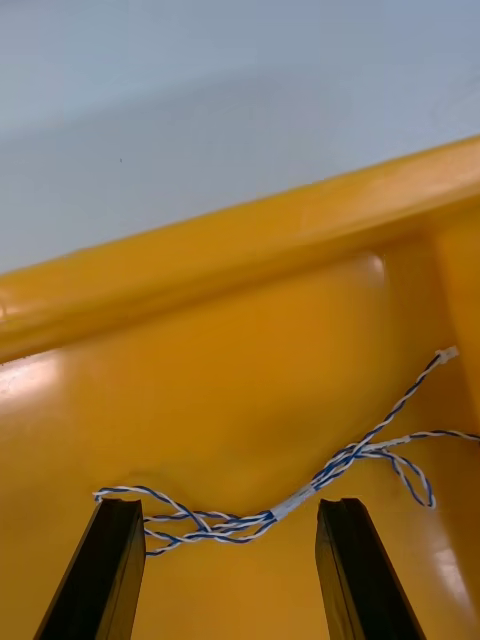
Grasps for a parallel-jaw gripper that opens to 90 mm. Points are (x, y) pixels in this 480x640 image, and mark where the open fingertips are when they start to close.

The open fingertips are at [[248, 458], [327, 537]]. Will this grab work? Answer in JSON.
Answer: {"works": true}

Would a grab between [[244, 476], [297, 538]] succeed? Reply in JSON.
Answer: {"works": true}

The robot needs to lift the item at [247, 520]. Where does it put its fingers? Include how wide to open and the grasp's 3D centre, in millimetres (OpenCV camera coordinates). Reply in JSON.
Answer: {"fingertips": [[265, 469], [318, 523]], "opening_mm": 33, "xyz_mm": [26, 75, 166]}

